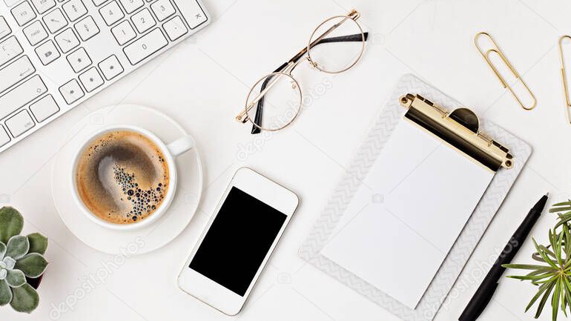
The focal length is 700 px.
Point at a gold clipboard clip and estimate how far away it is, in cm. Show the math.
Location: (457, 131)
Endpoints: (401, 96), (512, 164)
Size in pixels = √((512 - 401)² + (164 - 96)²) = 130 px
True size ≈ 11.1 cm
Depth = focal length × true size / size in pixels = 700 × 11.1 / 130 = 59.8 cm
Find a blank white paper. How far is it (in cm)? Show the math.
Location: (407, 213)
Endpoints: (368, 282), (448, 145)
Size in pixels = √((448 - 368)² + (282 - 145)²) = 159 px
True size ≈ 13.7 cm
Depth = focal length × true size / size in pixels = 700 × 13.7 / 159 = 60.3 cm
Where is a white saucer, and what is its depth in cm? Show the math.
Location: (153, 229)
Endpoints: (110, 252), (150, 109)
Size in pixels = √((150 - 110)² + (252 - 109)²) = 148 px
True size ≈ 12.7 cm
Depth = focal length × true size / size in pixels = 700 × 12.7 / 148 = 60.1 cm
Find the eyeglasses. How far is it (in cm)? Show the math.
Location: (287, 90)
Endpoints: (242, 122), (359, 18)
Size in pixels = √((359 - 242)² + (122 - 18)²) = 157 px
True size ≈ 13.7 cm
Depth = focal length × true size / size in pixels = 700 × 13.7 / 157 = 61.1 cm
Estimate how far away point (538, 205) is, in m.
0.60
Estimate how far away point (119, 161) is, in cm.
59.3
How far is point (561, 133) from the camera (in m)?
0.60
